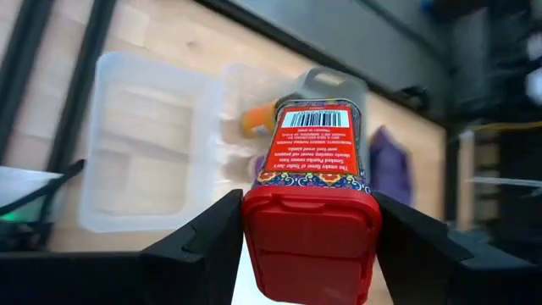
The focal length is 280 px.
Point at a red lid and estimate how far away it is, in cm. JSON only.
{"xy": [311, 225], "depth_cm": 8.5}
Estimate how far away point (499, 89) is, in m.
2.436
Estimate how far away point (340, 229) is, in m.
0.084
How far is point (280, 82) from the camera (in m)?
0.483
